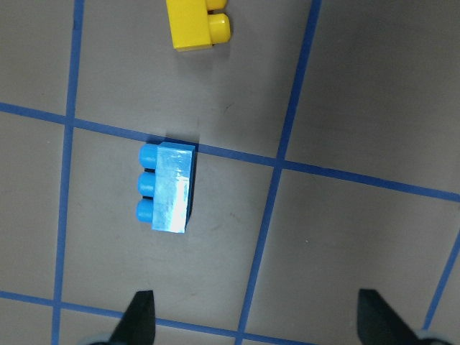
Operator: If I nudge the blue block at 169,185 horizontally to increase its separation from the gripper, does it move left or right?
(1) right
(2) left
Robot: (2) left
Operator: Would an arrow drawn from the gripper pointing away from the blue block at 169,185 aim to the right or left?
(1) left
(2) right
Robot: (2) right
